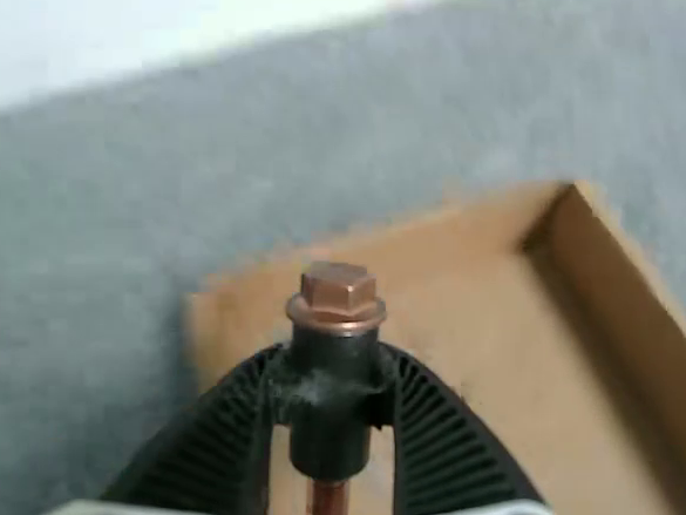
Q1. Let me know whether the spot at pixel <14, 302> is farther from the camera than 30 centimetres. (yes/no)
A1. No.

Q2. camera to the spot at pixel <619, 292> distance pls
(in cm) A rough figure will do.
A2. About 20 centimetres.

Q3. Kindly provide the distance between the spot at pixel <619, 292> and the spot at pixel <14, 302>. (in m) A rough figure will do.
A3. About 0.26 metres.

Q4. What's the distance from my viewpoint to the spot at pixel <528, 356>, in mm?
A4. About 214 millimetres.

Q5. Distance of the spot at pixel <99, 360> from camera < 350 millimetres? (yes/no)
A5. Yes.

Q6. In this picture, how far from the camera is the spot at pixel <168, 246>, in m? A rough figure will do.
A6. About 0.26 metres.

